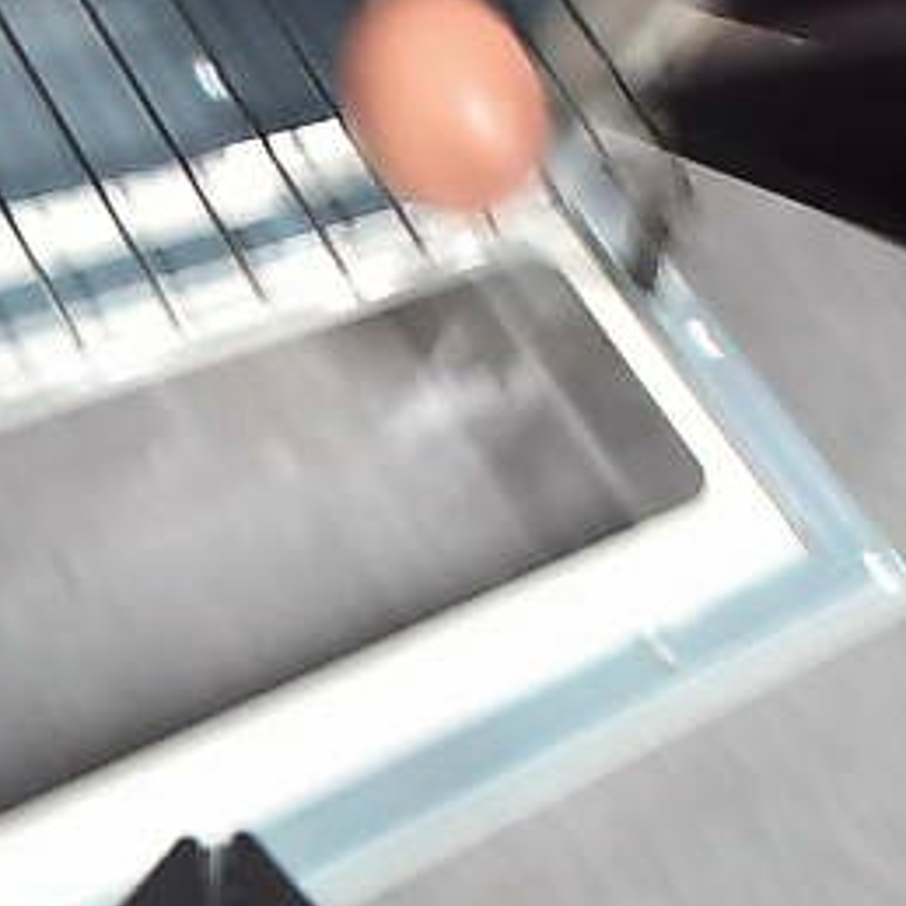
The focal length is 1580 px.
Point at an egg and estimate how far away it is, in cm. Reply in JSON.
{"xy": [439, 92], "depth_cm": 36.3}
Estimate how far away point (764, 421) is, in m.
0.497
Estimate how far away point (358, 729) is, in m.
0.401
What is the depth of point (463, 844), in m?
0.394
